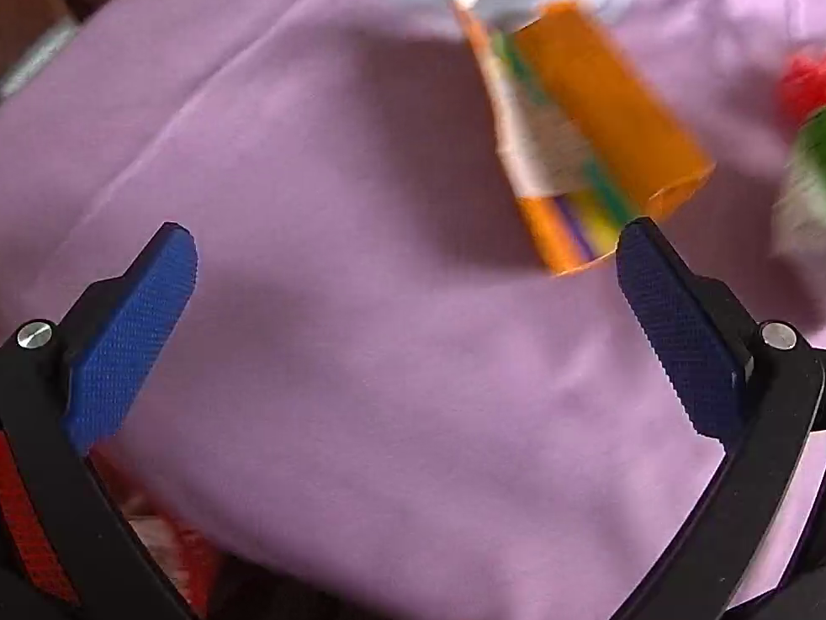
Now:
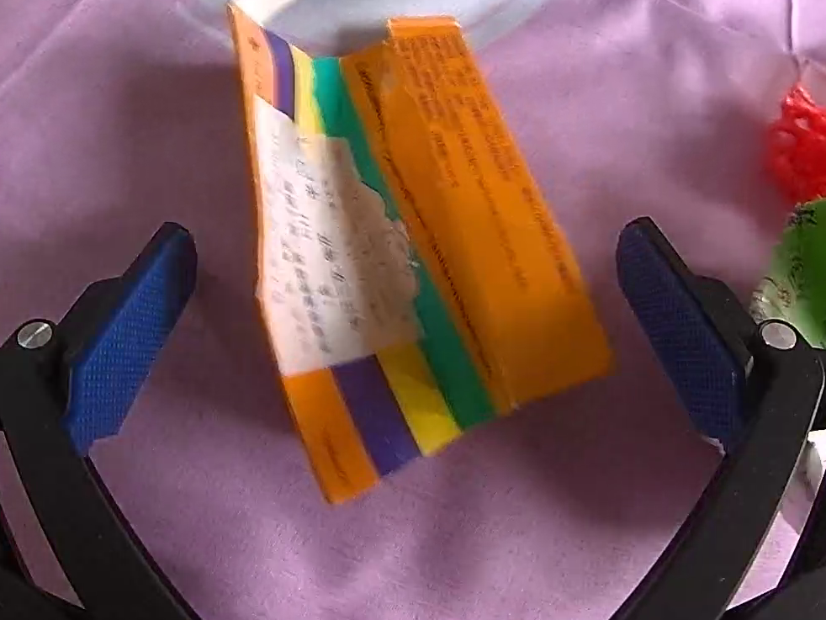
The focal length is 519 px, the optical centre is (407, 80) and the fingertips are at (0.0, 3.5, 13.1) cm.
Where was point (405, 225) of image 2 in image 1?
[572, 124]
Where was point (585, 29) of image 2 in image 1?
[658, 22]
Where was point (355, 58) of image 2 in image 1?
[522, 32]
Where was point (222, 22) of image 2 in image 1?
[429, 10]
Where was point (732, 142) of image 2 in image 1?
[757, 91]
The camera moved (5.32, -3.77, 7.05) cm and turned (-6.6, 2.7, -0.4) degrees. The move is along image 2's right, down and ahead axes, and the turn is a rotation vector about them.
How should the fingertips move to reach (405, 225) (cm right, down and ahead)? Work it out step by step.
In image 1: (572, 124)
Lens distortion: small
Corrected for the turn = (572, 124) rotated by (6.6, -2.7, 0.4) degrees = (545, 65)
Parallax in y = 65 − 225 = -160 px
Pixels from centre = 65 − 80 = -15 px
Depth = (focal length × move down − pixels from centre × move ahead) ÷ parallax = (519 × (-3.77) − (-15) × 7.05) ÷ (-160) = (-1956.63 − (-105.75)) ÷ (-160) = -1850.88 ÷ (-160) = 11.6 cm
Right of the camera = (x − centre x) × depth ÷ focal length = (405 − 407) × 11.6 ÷ 519 = 0.0 cm
Down from the camera = (y − centre y) × depth ÷ focal length = (225 − 80) × 11.6 ÷ 519 = 3.2 cm
Offset = (right, down, depth) − fingertips = (0.0, 3.2, 11.6) − (0.0, 3.5, 13.1) = (0.0, -0.3, -1.5) cm
Between the fingers? yes
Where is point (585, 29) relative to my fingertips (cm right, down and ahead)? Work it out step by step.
In image 1: (658, 22)
Lens distortion: too large to triangulate
Depth ≈ 16.0 cm
Right of the camera ≈ 5.7 cm
Down from the camera ≈ -1.6 cm
Offset = (right, down, depth) − fingertips = (5.7, -1.6, 16.0) − (0.0, 3.5, 13.1) = (5.7, -5.1, 2.9) cm
Between the fingers? no
